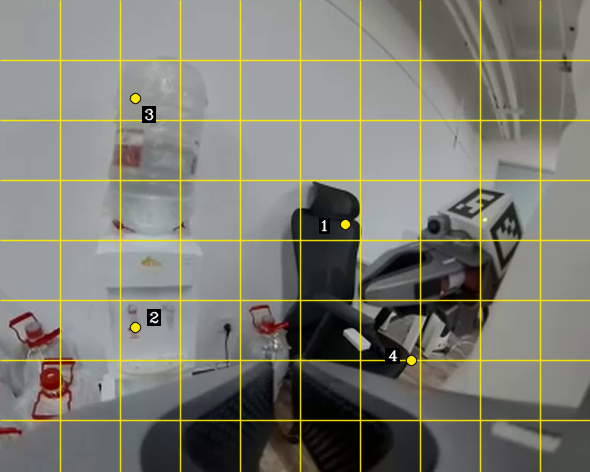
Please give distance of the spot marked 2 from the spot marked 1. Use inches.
42.8 inches
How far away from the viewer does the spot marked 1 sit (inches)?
50.2 inches
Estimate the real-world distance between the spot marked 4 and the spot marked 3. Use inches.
93.6 inches
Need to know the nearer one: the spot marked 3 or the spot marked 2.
The spot marked 3
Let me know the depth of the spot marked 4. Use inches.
68.7 inches
